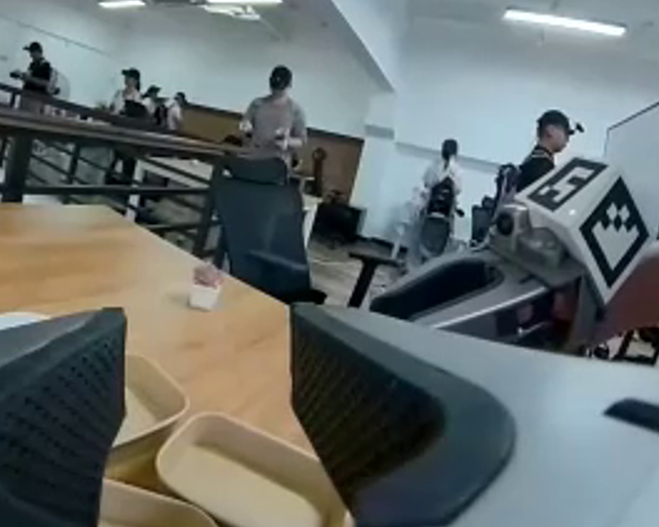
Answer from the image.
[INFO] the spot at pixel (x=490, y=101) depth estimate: 466 centimetres
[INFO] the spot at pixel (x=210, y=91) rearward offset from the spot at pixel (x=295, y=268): 361 centimetres
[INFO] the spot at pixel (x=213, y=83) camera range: 484 centimetres
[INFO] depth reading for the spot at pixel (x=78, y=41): 369 centimetres
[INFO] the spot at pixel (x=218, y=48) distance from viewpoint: 474 centimetres
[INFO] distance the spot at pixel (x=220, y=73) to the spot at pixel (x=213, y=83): 19 centimetres
